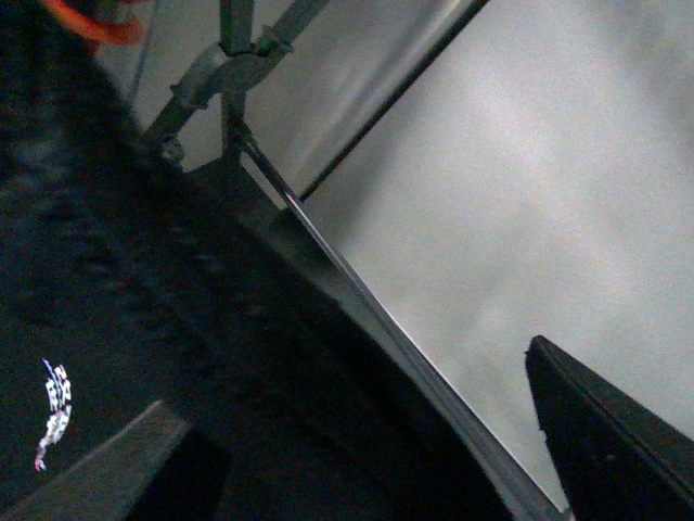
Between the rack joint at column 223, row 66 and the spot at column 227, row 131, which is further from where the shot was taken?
The spot at column 227, row 131 is farther.

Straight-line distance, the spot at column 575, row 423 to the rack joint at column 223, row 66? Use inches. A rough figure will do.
Approximately 26in.

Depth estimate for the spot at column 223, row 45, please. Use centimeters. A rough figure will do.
59cm, roughly.

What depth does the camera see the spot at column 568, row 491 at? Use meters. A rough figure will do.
0.08m from the camera.

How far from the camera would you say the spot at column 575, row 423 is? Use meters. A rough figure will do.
Close to 0.08m.

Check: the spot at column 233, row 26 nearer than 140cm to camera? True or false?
True.

